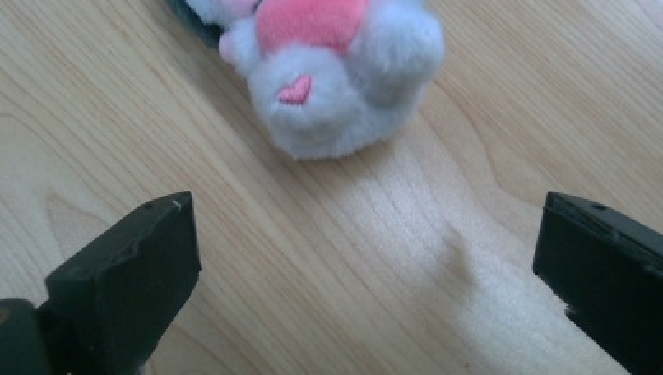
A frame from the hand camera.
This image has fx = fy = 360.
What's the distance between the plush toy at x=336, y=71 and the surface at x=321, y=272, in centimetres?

6.6

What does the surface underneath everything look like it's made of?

It looks like light wood or a wood-grain laminate.

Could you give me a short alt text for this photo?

Fluffy plush toy near an open gripper

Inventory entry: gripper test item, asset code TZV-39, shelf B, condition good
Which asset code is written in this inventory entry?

The asset code is TZV-39.

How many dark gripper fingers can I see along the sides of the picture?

Two gripper fingers.

